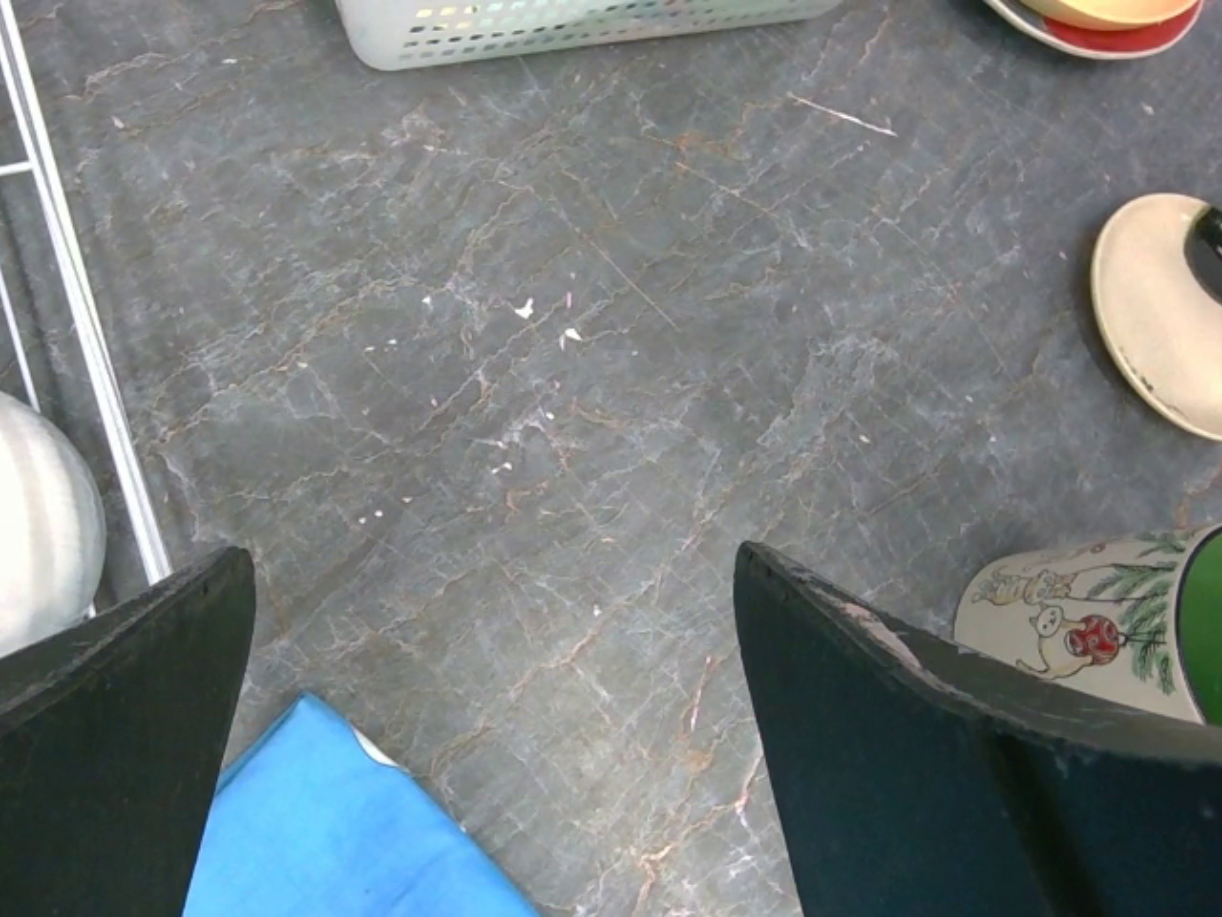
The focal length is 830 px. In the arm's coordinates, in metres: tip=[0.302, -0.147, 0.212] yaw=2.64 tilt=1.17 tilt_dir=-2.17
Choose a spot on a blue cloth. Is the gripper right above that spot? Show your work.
Blue cloth: at (329, 839)
Where the gripper would land: (392, 637)
Gap right in the picture ≈ -0.022 m
Gap up in the picture ≈ -0.075 m
Picture right, in the arm's axes = (cos(yaw), sin(yaw)) = (cos(2.64), sin(2.64)) = (-0.877, 0.481)
Picture up, in the arm's axes = (-sin(yaw), cos(yaw)) = (-0.481, -0.877)
Move = gap right * picture right + gap up * picture up = -0.022 * (-0.877, 0.481) + (-0.075) * (-0.481, -0.877) = (0.055, 0.055) m
New position = tip + move = (0.302, -0.147) + (0.055, 0.055) = (0.357, -0.092) m
Length of the move = sqrt(0.055^2 + 0.055^2) = 0.078 m
Lined up (within 0.02 m)? 0.078 >= 0.02, so no
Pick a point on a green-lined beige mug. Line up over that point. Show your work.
Green-lined beige mug: at (1148, 619)
Where the gripper would land: (392, 637)
Gap right in the picture ≈ 0.274 m
Gap up in the picture ≈ 0.001 m
Picture right, in the arm's axes = (cos(yaw), sin(yaw)) = (cos(2.64), sin(2.64)) = (-0.877, 0.481)
Picture up, in the arm's axes = (-sin(yaw), cos(yaw)) = (-0.481, -0.877)
Move = gap right * picture right + gap up * picture up = 0.274 * (-0.877, 0.481) + 0.001 * (-0.481, -0.877) = (-0.241, 0.131) m
New position = tip + move = (0.302, -0.147) + (-0.241, 0.131) = (0.061, -0.016) m
Length of the move = sqrt((-0.241)^2 + 0.131^2) = 0.274 m
Already lined up (within 0.02 m)? 0.274 >= 0.02, so no
